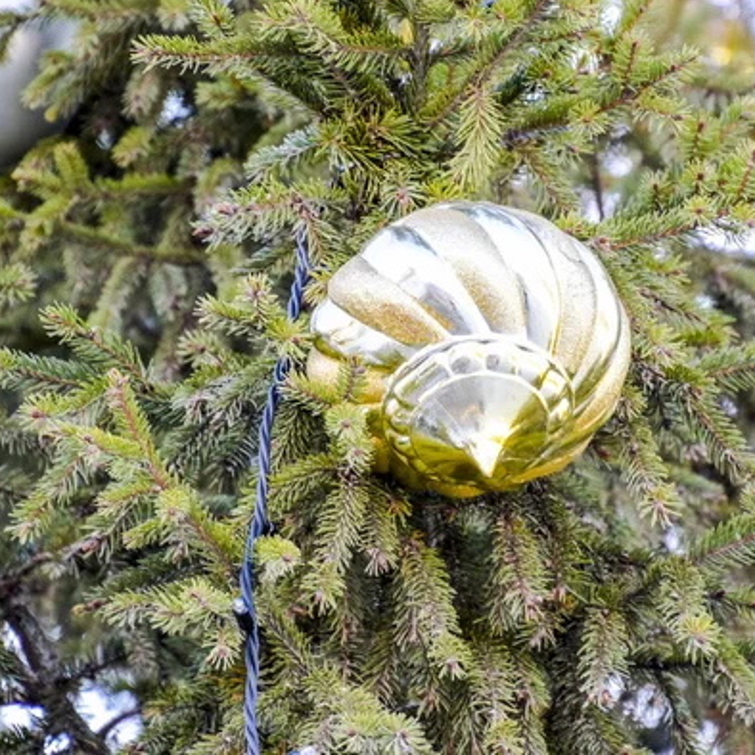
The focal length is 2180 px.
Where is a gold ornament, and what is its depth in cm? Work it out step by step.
Location: (474, 345)
Opposite edges: (328, 284), (612, 403)
Span in pixels = sqrt((612 - 328)^2 + (403 - 284)^2) = 308 px
Real span: about 17.5 cm
Depth = focal length * real span / span in pixels = 2180 * 17.5 / 308 = 123.9 cm
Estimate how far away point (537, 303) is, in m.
1.245
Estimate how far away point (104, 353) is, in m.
1.341
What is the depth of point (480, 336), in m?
1.228
